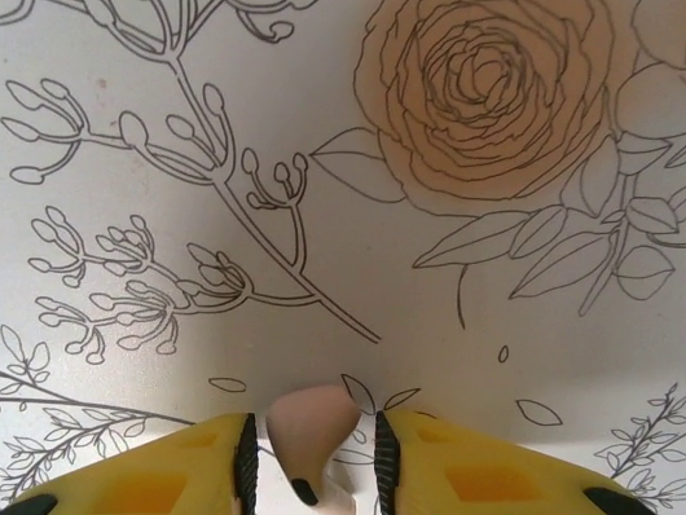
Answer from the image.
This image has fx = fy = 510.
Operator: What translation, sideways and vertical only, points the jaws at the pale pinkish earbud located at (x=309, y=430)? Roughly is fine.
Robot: 1 mm left and 3 mm up, then it's aligned.
